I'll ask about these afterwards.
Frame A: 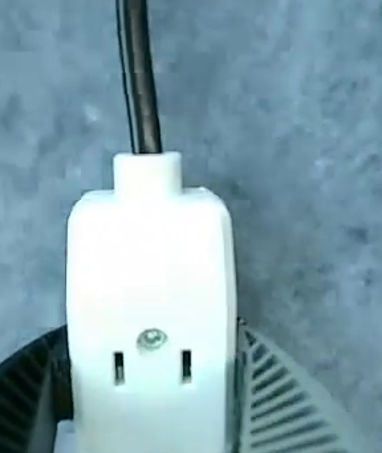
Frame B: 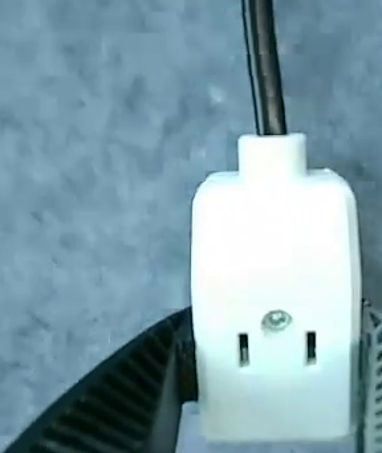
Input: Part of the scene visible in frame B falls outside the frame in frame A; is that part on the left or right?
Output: Left.
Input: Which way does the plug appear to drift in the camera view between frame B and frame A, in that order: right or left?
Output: Left.
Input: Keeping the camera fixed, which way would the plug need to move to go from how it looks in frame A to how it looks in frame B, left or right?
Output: Right.
